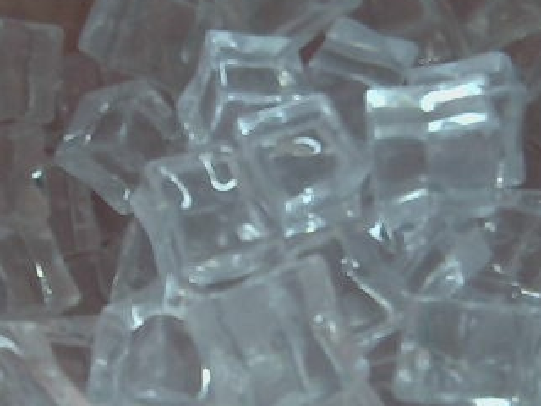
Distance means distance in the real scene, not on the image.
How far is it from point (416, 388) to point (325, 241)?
0.117 ft

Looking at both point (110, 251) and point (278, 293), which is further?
point (110, 251)

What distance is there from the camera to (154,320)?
0.150 metres

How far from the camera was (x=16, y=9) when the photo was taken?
0.191 m

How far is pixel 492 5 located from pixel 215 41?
7.1 cm

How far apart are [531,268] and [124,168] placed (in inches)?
3.78

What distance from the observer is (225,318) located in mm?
147

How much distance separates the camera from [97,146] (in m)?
0.188

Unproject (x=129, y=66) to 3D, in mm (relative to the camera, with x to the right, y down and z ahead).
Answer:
(-34, -33, 191)

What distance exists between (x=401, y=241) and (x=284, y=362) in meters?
0.041

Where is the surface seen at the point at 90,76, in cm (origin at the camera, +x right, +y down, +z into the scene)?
(-4.5, -3.1, 19.6)

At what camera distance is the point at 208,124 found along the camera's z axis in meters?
0.174

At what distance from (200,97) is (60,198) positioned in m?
0.045

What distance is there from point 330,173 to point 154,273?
0.043m

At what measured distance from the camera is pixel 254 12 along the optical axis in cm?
18.7

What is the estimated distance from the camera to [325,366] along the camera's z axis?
146 mm

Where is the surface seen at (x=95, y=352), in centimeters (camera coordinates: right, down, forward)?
(-3.5, 3.0, 15.2)

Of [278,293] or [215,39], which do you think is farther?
[215,39]

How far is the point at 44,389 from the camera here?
0.146 m

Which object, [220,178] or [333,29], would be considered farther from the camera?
[333,29]

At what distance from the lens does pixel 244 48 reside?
0.177 metres
